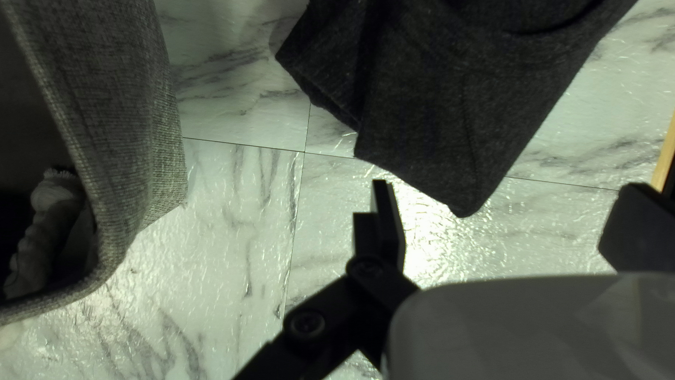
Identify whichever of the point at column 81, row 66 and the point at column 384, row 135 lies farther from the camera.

The more distant is the point at column 384, row 135.

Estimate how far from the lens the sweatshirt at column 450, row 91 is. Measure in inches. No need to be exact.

Somewhere near 8 inches.

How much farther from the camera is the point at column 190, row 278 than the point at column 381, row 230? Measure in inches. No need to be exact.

That's about 7 inches.

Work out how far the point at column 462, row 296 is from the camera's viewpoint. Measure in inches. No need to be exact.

3 inches.

